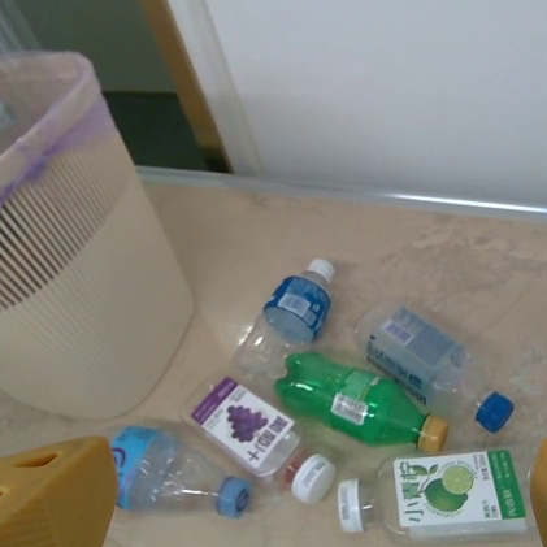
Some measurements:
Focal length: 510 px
**Question:** If the image were flipped so that left becomes right, which side of the green bottle seen at (364, 404) would the blue cap seen at (496, 409) be on, left or right?
**Answer:** Left.

**Question:** Suppose a coordinate system puts the green bottle seen at (364, 404) at a lower x than the blue cap seen at (496, 409). Toward which image side, left or right, does x increase?
**Answer:** Right.

